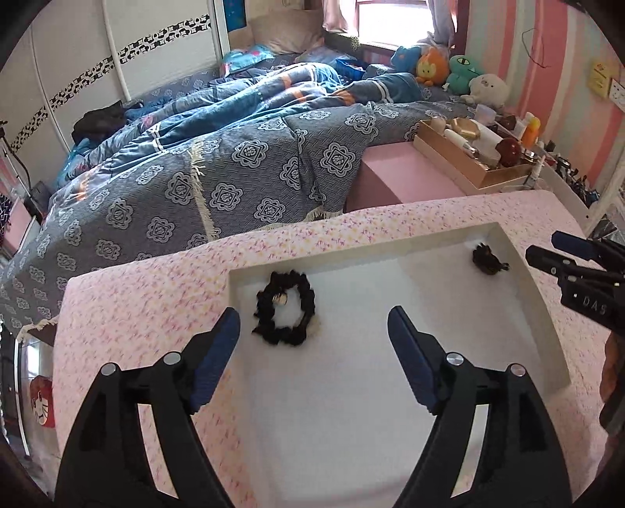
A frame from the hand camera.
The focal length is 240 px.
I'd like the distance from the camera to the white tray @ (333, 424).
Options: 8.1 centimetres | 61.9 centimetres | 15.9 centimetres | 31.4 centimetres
15.9 centimetres
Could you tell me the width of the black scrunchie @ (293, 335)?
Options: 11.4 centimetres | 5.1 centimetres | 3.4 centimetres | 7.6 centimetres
5.1 centimetres
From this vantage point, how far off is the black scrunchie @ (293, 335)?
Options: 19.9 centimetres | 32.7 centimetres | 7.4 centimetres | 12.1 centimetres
19.9 centimetres
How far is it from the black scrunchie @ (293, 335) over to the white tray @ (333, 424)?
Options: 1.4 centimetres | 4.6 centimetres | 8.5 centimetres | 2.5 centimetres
8.5 centimetres
